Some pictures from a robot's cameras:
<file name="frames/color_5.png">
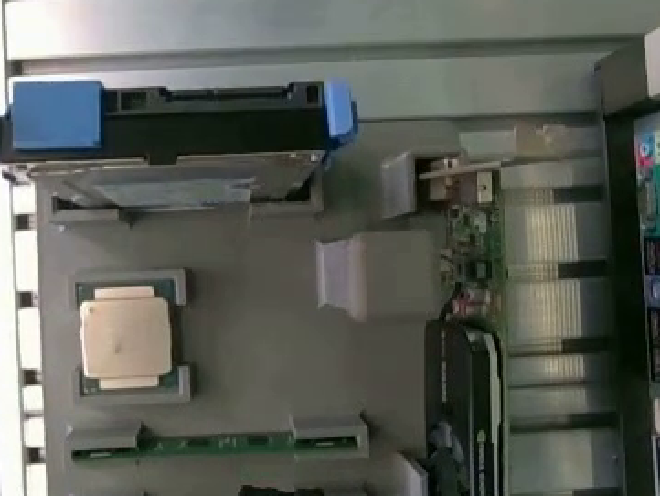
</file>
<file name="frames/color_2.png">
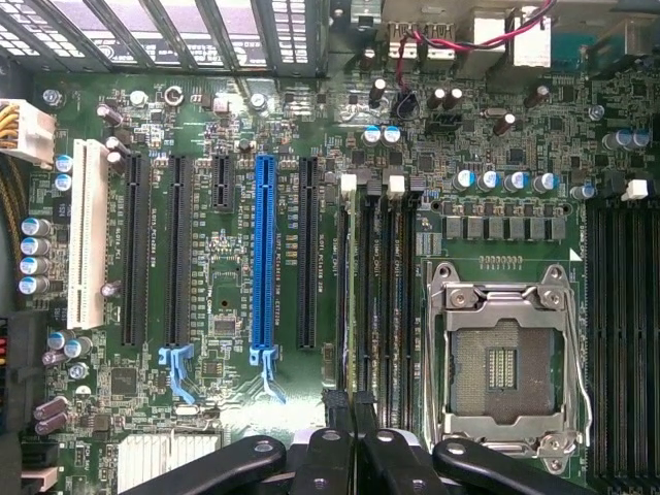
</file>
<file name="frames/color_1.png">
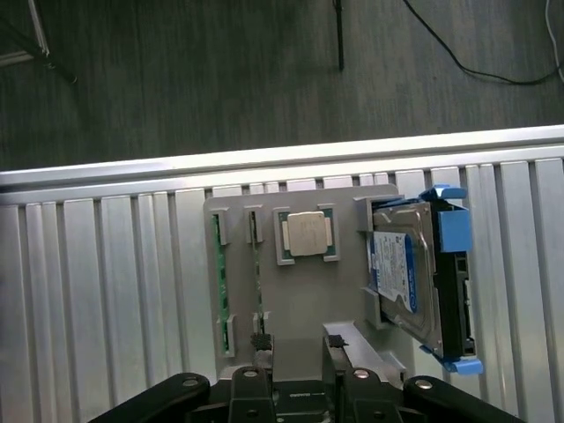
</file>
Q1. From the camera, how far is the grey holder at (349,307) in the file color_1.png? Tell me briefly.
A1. Around 36.6 centimetres.

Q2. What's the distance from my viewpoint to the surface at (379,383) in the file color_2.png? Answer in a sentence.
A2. It's about 19.5 centimetres away.

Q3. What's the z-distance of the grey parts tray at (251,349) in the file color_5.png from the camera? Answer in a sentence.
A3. The grey parts tray at (251,349) in the file color_5.png sits about 36.2 centimetres away.

